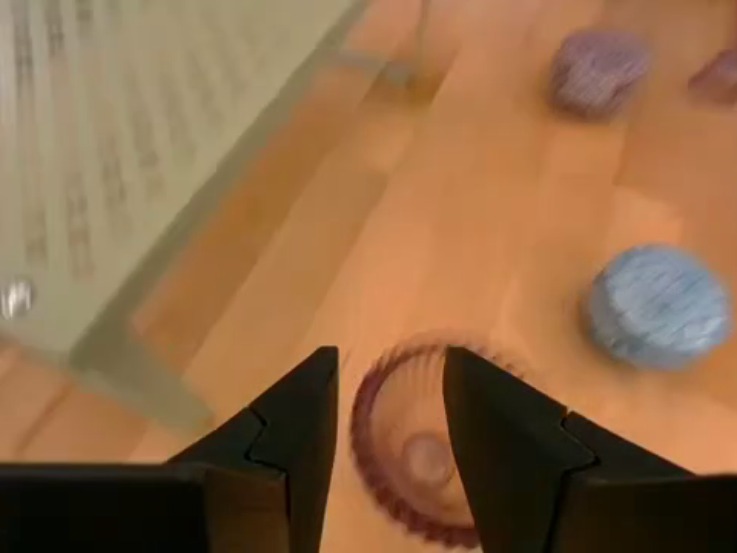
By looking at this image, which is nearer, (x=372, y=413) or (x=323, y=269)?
(x=372, y=413)

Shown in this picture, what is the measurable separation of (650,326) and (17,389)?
325 millimetres

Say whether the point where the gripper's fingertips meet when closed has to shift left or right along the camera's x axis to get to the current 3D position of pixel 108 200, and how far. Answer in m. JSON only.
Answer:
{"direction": "left", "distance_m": 0.083}

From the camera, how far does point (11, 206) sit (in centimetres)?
14.2

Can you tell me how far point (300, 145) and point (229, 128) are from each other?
192mm

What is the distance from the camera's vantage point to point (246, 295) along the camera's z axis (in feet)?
0.940

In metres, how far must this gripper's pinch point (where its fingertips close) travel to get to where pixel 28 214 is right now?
0.116

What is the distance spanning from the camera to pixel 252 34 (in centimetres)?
19.0

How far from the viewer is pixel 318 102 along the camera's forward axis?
1.237 ft

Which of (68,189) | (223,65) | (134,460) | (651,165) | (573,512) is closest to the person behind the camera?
(573,512)

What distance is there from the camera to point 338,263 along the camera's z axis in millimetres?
304

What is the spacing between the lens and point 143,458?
0.234 meters

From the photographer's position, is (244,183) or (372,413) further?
(244,183)

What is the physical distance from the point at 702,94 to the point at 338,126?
298 millimetres

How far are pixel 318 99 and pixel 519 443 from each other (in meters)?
0.352

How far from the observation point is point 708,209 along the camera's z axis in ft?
1.151

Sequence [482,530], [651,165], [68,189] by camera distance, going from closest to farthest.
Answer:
[482,530] → [68,189] → [651,165]

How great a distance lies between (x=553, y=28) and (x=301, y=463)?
487 millimetres

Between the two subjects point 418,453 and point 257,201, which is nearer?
point 418,453

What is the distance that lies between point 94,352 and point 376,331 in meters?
0.171

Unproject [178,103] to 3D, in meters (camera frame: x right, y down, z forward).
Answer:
(-0.066, -0.060, 0.169)

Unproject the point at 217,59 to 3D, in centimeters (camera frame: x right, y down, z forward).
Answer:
(-5.6, -8.1, 18.2)

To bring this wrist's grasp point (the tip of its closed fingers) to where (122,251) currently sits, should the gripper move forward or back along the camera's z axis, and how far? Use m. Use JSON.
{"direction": "forward", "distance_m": 0.028}

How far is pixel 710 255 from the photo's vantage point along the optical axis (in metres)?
0.330

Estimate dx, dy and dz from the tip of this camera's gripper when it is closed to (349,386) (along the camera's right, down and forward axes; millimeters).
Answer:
(-15, 38, 154)

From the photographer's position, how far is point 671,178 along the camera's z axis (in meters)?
0.364

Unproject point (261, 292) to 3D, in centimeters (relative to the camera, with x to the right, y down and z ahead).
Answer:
(-6.3, 0.9, 28.8)
